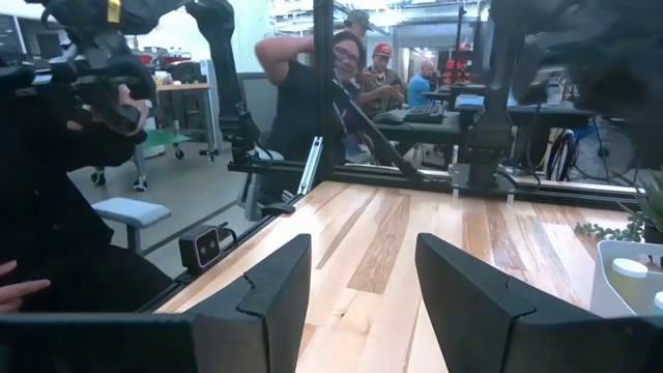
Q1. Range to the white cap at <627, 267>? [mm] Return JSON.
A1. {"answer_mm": 319}

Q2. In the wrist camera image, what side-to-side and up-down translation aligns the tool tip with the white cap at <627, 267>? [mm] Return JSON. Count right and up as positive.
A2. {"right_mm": 271, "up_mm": -127}

